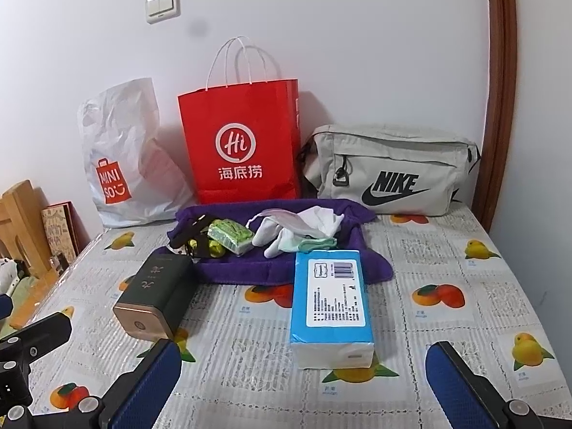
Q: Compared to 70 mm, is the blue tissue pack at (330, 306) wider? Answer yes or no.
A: Yes.
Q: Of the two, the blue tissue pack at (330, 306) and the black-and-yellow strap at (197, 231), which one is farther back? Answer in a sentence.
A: From the camera's viewpoint, the farther of the blue tissue pack at (330, 306) and the black-and-yellow strap at (197, 231) is the black-and-yellow strap.
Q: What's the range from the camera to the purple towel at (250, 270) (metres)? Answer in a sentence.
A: Seen from the camera, the purple towel at (250, 270) lies at a depth of 0.434 m.
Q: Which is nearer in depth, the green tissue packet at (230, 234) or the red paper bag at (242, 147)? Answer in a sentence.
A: Looking at the green tissue packet at (230, 234) and the red paper bag at (242, 147), the camera sits closer to the green tissue packet.
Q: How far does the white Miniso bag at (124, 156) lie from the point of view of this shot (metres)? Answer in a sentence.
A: The white Miniso bag at (124, 156) appears at a camera distance of 0.495 m.
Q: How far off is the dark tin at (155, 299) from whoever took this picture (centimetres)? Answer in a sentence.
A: The range from the camera to the dark tin at (155, 299) is 34.3 cm.
